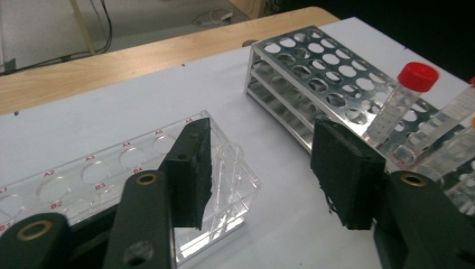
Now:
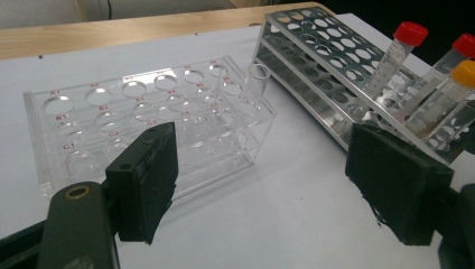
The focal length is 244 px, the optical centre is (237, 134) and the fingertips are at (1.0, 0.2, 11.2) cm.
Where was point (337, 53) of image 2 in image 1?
[335, 87]
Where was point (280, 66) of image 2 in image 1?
[273, 98]
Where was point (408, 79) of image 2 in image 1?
[422, 111]
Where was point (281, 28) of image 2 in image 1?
[270, 61]
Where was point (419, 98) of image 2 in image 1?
[433, 137]
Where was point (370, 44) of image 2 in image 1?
[374, 69]
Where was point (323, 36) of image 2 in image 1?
[317, 66]
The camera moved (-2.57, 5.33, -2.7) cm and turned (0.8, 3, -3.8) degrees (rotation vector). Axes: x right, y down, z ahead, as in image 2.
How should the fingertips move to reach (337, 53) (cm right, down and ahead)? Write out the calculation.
Match in image 1: (335, 87)
Lens distortion: small
Corrected for the turn = (335, 87) rotated by (-0.8, -3, 3.8) degrees = (323, 97)
Shift in y = 97 - 53 = 44 px
Pixels from centre = 97 - 134 = -37 px
Depth = (focal length * move down - pixels from centre * move ahead) / shift = (244 * 5.33 - (-37) * (-2.7)) / 44 = (1300.52 - 99.9) / 44 = 1200.62 / 44 = 27.3 cm
Right of the camera ≈ 11.3 cm
Down from the camera ≈ -9.2 cm
From the fingertips = (right, down, depth) - fingertips = (11.3, -9.2, 27.3) - (1.0, 0.2, 11.2) = (10.3, -9.4, 16.1) cm
Between the fingers? no
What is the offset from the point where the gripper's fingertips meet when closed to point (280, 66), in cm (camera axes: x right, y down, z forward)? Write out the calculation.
Match in image 1: (273, 98)
Lens distortion: small
Corrected for the turn = (273, 98) rotated by (-0.8, -3, 3.8) degrees = (262, 104)
Shift in y = 104 - 66 = 38 px
Pixels from centre = 104 - 134 = -30 px
Depth = (focal length * move down - pixels from centre * move ahead) / shift = (244 * 5.33 - (-30) * (-2.7)) / 38 = (1300.52 - 81) / 38 = 1219.52 / 38 = 32.1 cm
Right of the camera = (x - centre x) * depth / focal length = (280 - 237) * 32.1 / 244 = 5.7 cm
Down from the camera = (y - centre y) * depth / focal length = (66 - 134) * 32.1 / 244 = -8.9 cm
From the fingertips = (right, down, depth) - fingertips = (5.7, -8.9, 32.1) - (1.0, 0.2, 11.2) = (4.7, -9.1, 20.9) cm
Between the fingers? no
